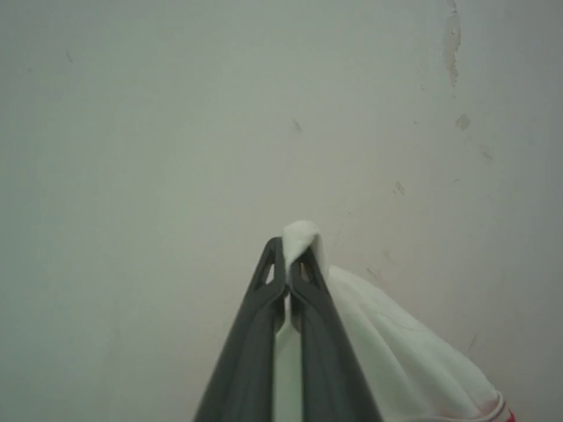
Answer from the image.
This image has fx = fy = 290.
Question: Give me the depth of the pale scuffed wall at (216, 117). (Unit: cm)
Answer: 25.9 cm

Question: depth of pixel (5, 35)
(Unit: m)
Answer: 0.244 m

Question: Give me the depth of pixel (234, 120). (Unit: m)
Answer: 0.261 m

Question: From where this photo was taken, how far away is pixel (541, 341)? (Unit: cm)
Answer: 33.5 cm

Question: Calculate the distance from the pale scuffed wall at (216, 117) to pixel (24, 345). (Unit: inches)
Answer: 10.7 in

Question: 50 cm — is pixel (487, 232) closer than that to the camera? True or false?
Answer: true

